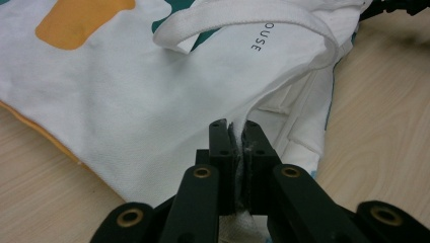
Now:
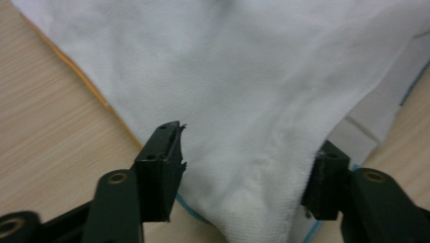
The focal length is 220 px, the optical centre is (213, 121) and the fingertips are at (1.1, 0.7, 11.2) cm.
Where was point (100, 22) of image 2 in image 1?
[71, 88]
